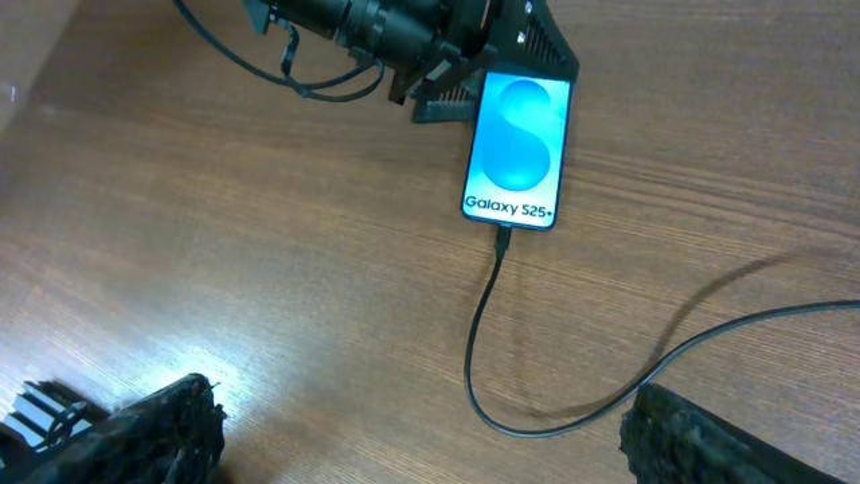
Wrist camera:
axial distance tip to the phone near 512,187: 0.271 m
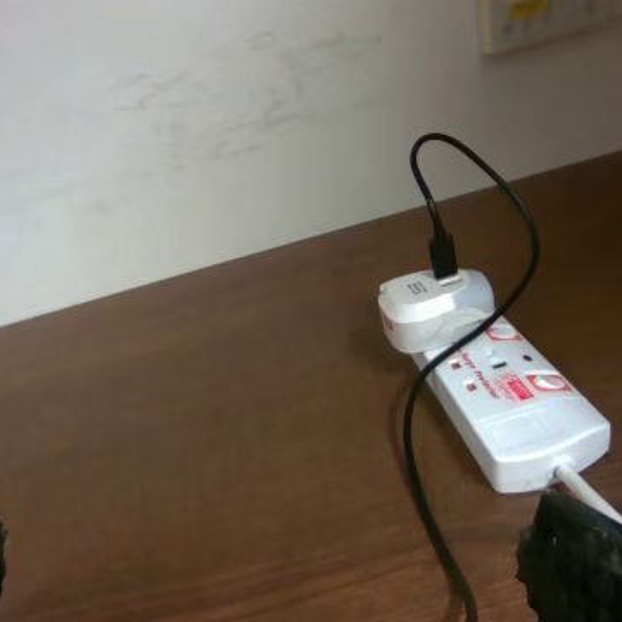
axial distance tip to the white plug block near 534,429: 0.164 m
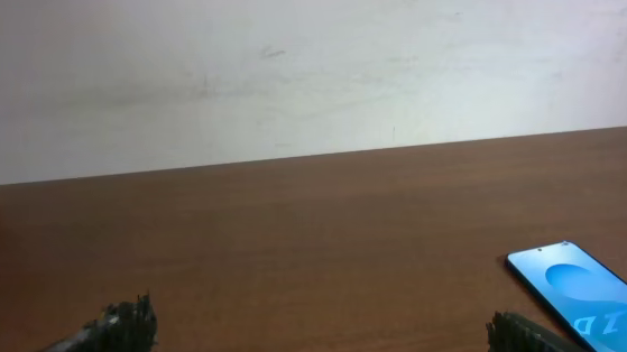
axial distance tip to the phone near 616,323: 0.138 m
